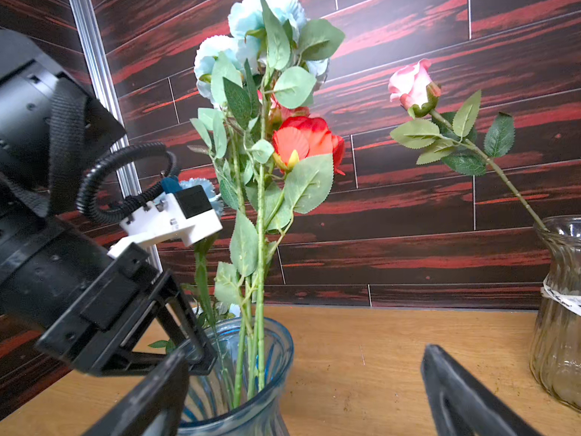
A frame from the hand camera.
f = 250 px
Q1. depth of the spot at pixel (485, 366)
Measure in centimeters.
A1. 38.6 centimeters

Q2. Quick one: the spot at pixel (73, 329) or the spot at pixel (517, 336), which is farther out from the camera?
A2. the spot at pixel (517, 336)

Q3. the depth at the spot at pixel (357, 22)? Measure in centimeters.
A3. 49.1 centimeters

